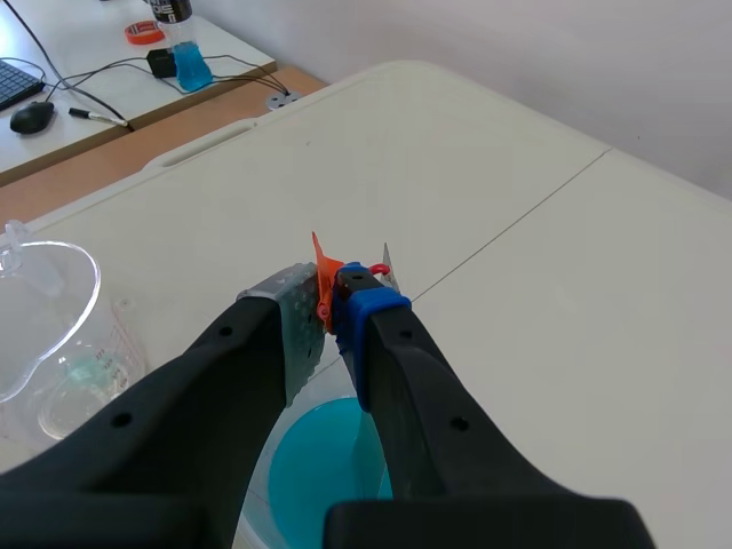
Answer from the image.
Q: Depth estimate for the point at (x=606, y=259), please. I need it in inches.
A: 12.8 in
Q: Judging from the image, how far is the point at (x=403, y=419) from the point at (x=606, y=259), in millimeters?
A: 302 mm
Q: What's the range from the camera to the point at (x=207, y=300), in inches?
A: 12.4 in
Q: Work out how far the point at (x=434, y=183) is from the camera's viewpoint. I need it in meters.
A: 0.385 m
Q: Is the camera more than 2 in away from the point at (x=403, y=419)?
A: yes
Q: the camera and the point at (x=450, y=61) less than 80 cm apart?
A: yes
